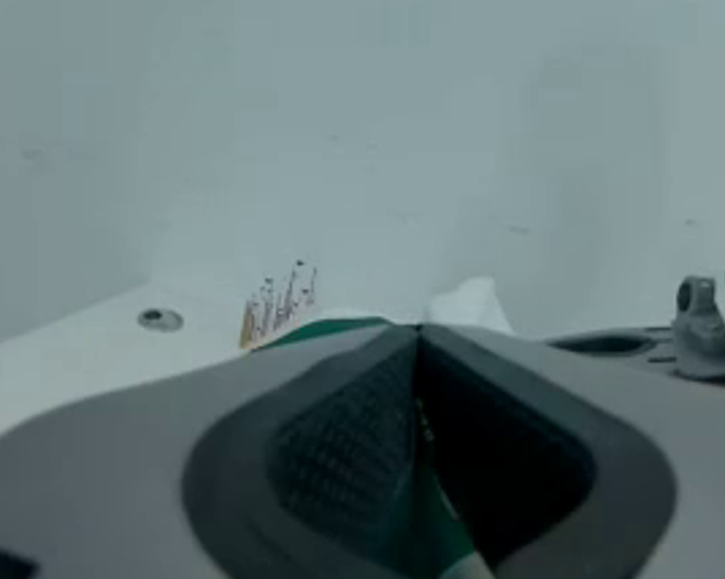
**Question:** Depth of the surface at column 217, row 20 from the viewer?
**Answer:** 53.1 centimeters

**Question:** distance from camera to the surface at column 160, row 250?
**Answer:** 65.6 centimeters

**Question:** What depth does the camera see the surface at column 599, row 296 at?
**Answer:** 56.1 centimeters

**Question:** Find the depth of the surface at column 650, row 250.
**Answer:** 52.9 centimeters

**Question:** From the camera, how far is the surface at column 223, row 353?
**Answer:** 57.1 centimeters

